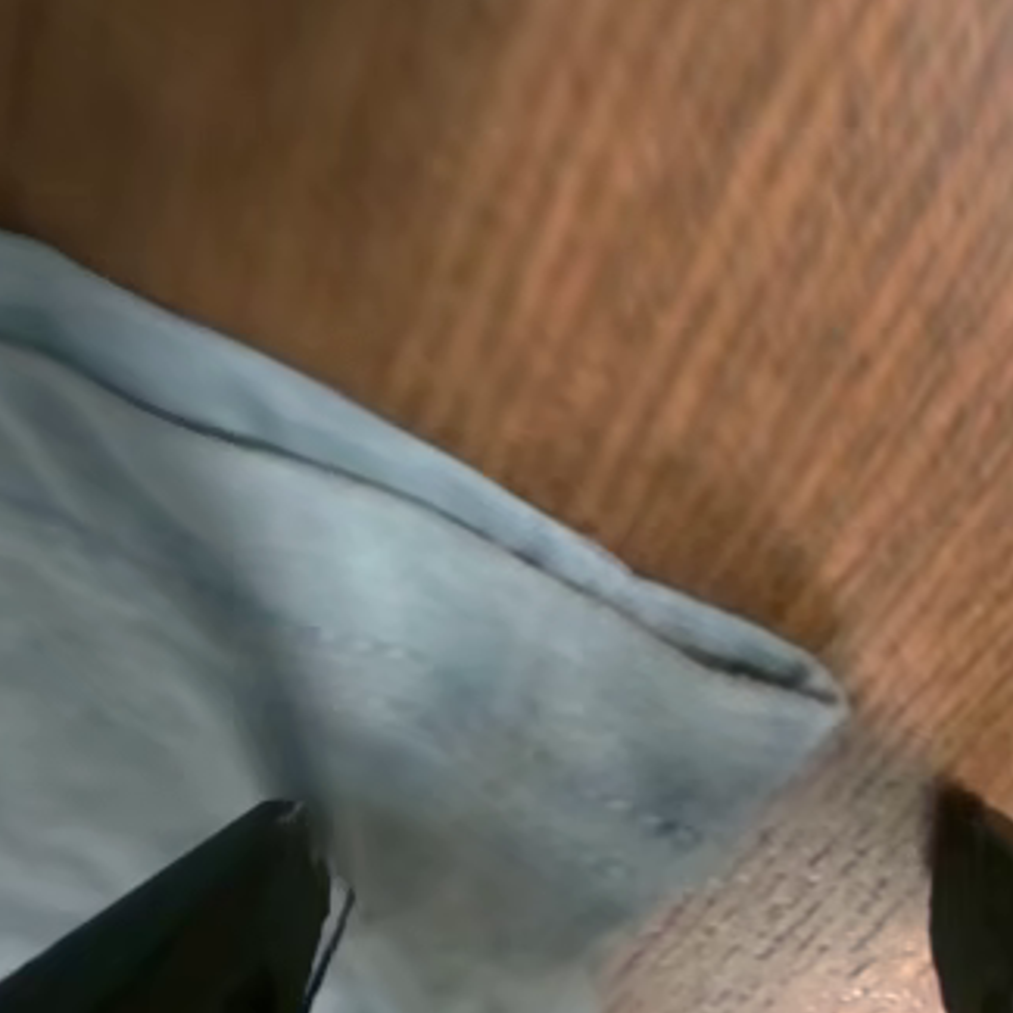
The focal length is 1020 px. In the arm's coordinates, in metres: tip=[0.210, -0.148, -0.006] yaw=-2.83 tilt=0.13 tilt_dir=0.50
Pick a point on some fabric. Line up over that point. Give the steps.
Fabric: pixel (76, 593)
Where the gripper would land: (622, 853)
Offset right in the image ≈ -0.052 m
Offset up in the image ≈ 0.022 m
Image right, in the arm's axes = (cos(yaw), sin(yaw)) = (cos(-2.83), sin(-2.83)) = (-0.952, -0.307)
Image up, in the arm's axes = (-sin(yaw), cos(yaw)) = (0.307, -0.952)
Move = offset right × image right + offset up × image up = -0.052 × (-0.952, -0.307) + 0.022 × (0.307, -0.952) = (0.056, -0.005) m
Goal = tip + move = (0.210, -0.148) + (0.056, -0.005) = (0.266, -0.153) m
Distance to move = √(0.056² + (-0.005)²) = 0.056 m
Already lined up (within 0.02 m)? 0.056 ≥ 0.02, so no
